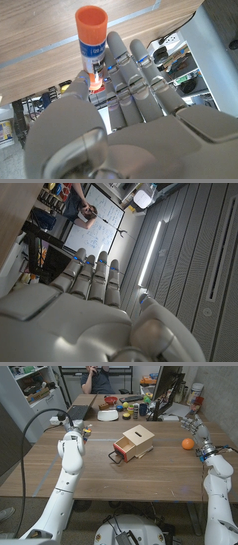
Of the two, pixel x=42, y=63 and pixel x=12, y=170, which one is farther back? Pixel x=12, y=170.
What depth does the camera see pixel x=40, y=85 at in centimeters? Around 48.6 cm.
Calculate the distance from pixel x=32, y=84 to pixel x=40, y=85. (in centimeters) Around 3.8 cm.
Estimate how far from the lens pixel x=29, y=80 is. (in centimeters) Around 41.7 cm.
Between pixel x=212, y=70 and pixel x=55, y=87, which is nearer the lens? Pixel x=55, y=87.
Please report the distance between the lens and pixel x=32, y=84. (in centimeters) Around 44.9 cm.
